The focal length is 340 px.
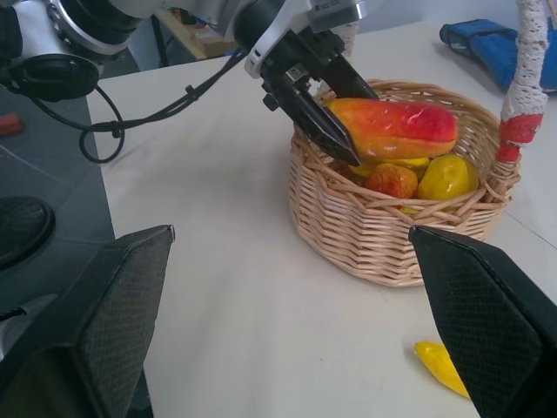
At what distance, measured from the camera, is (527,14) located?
196mm

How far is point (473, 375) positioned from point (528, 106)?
0.219 m

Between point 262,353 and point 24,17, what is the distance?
33.5 centimetres

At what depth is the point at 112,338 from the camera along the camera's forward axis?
0.208 feet

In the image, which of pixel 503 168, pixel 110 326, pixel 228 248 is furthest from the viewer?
pixel 228 248

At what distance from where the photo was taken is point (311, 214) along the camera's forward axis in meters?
0.315

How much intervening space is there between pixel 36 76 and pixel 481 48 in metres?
0.680

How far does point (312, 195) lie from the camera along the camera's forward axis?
0.981ft

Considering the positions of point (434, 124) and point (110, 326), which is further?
point (434, 124)

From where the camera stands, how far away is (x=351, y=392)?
0.252 meters

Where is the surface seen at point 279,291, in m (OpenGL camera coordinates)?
(0.006, -0.076, -0.312)

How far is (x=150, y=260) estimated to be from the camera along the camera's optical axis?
0.275ft

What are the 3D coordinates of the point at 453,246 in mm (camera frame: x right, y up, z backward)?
(43, -9, -80)

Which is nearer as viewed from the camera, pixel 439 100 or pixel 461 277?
pixel 461 277

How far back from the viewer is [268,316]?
0.297 metres

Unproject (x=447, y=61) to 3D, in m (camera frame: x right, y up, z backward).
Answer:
(0.335, 0.281, -0.649)

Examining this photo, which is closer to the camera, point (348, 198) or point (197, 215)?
point (348, 198)

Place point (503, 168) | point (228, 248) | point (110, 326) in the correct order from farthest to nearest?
point (228, 248), point (503, 168), point (110, 326)

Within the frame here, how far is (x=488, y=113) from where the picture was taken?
0.330m

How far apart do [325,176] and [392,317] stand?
13.3 cm

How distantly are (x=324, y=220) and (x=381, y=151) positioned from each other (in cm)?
7.5

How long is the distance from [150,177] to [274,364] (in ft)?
0.907

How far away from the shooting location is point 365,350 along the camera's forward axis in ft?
0.894
